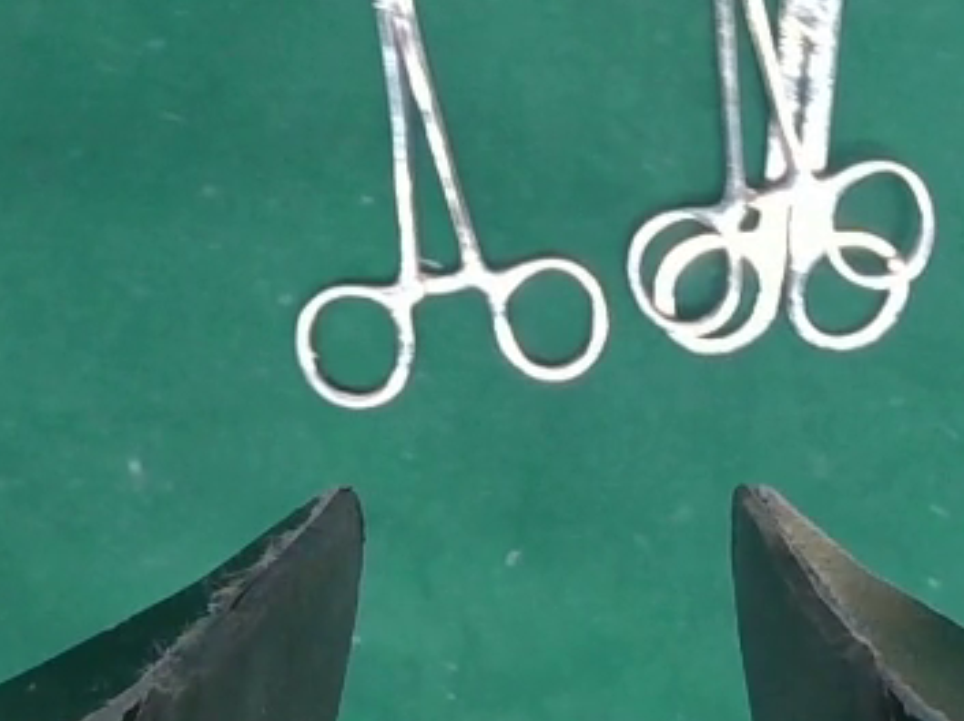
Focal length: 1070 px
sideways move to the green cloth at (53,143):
0.099 m left.
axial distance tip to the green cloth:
0.084 m.
